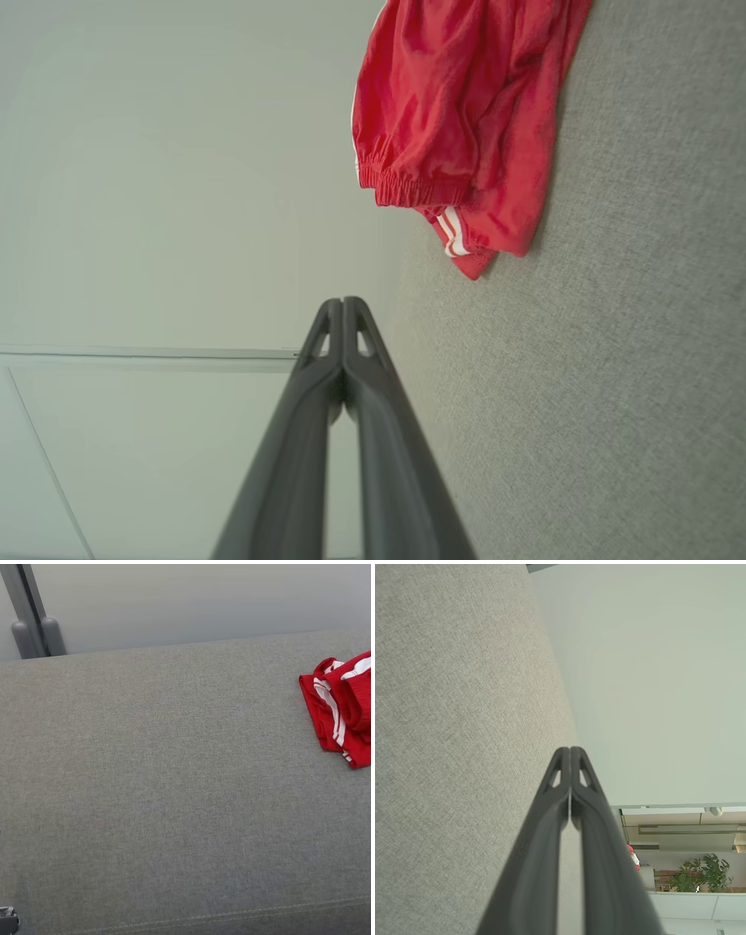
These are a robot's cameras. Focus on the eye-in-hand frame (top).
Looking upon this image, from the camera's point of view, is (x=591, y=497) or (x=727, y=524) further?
(x=591, y=497)

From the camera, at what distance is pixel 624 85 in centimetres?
14.7

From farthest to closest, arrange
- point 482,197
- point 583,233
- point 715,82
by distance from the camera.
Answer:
1. point 482,197
2. point 583,233
3. point 715,82

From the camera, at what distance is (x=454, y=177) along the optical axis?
20.5 centimetres

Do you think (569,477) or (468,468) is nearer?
(569,477)

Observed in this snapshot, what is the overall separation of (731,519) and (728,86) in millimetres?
131

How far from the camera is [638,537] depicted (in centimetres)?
15.0

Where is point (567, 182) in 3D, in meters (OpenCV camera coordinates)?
(0.083, -0.042, 0.173)

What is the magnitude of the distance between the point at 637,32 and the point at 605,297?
0.316 ft

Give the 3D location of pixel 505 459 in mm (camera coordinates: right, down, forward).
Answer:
(70, 96, 213)

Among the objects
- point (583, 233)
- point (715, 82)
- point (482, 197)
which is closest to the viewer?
point (715, 82)

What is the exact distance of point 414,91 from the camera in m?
0.192

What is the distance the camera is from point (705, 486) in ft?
0.426

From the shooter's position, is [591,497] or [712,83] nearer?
[712,83]

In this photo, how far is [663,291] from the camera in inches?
5.45

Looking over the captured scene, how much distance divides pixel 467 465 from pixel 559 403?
9.4 centimetres

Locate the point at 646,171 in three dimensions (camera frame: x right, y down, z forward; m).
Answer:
(0.095, -0.038, 0.142)

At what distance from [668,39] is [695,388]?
0.378ft

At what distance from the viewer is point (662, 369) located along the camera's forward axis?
14.0cm

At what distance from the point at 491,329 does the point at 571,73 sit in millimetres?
128

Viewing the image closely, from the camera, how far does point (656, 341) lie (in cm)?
14.1

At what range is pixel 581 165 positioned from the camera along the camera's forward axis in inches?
6.52

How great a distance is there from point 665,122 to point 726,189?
0.030 m
